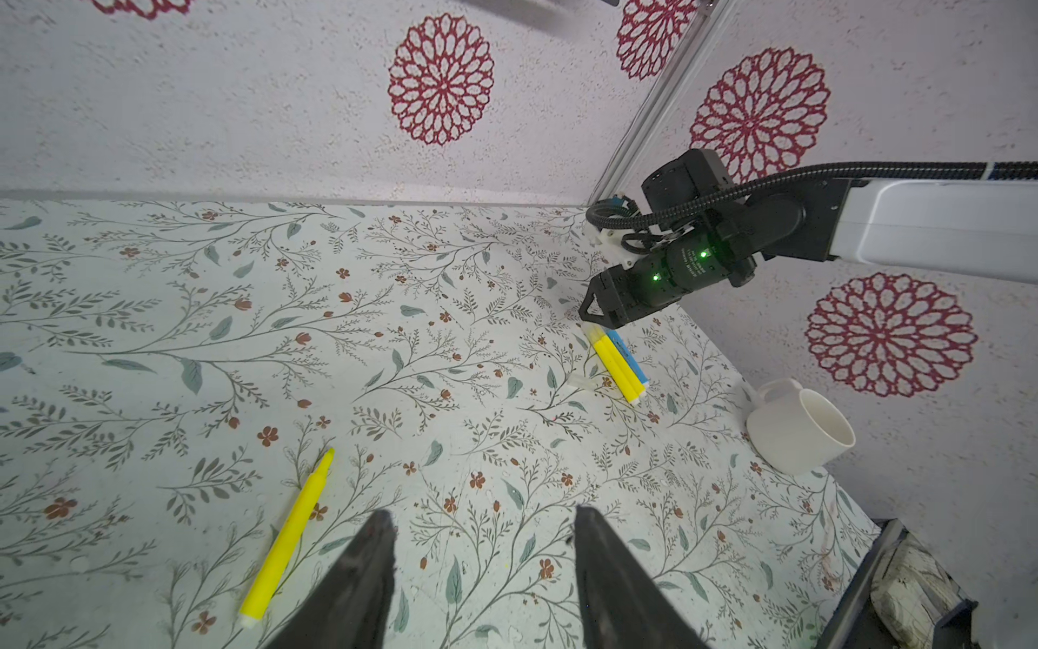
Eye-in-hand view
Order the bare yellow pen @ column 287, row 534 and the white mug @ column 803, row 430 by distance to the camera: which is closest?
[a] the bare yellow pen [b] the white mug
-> [a] the bare yellow pen
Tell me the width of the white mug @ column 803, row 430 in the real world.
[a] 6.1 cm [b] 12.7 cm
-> [b] 12.7 cm
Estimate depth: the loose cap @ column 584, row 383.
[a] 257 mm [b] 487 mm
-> [b] 487 mm
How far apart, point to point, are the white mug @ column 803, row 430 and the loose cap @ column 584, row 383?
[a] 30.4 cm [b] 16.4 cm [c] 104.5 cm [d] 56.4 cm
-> [a] 30.4 cm
